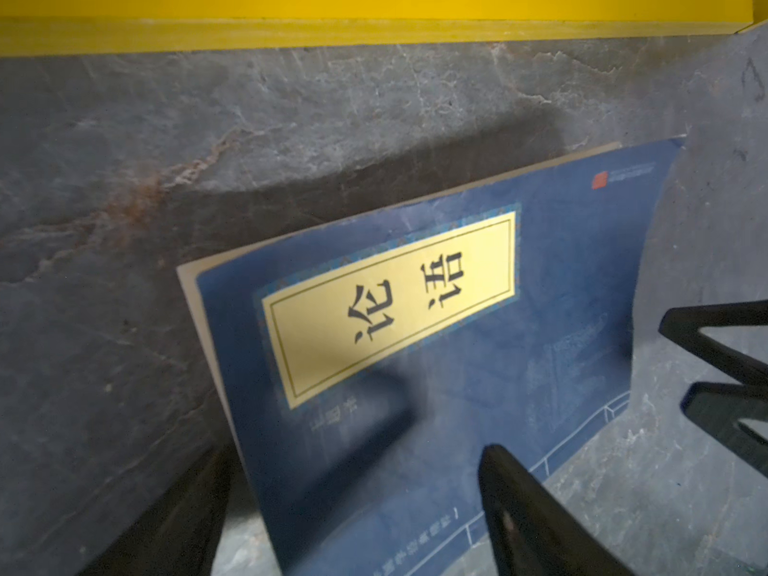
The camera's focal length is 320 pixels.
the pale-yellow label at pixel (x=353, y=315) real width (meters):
0.03
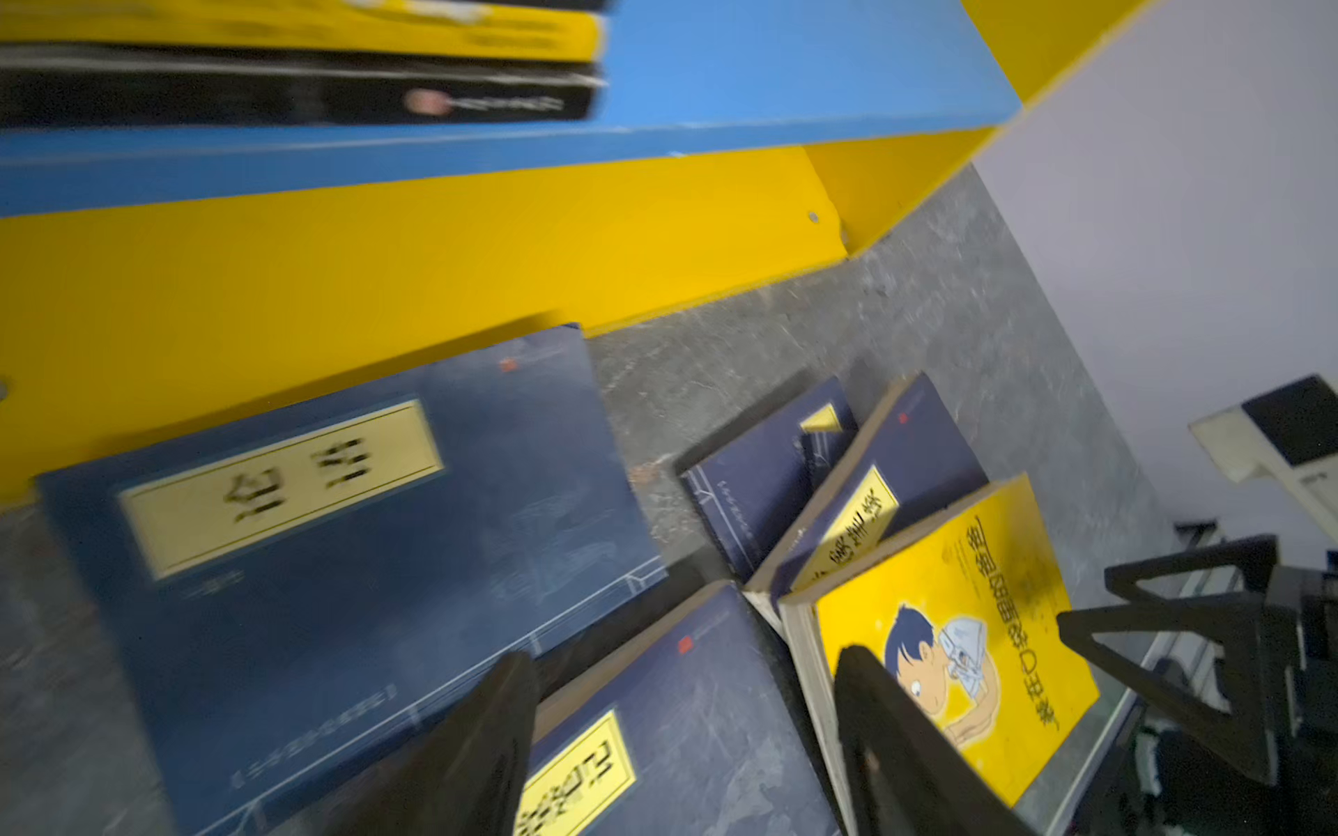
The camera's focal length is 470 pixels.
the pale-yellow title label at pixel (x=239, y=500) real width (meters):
0.03
